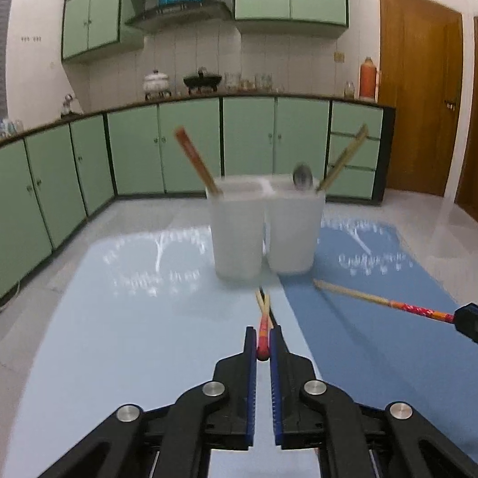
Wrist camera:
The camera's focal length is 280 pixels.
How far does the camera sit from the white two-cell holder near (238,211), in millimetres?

Roughly 323 millimetres from the viewpoint.

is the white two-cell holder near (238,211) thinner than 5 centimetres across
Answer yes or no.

no

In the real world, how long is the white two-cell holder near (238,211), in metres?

My estimate is 0.144 metres.

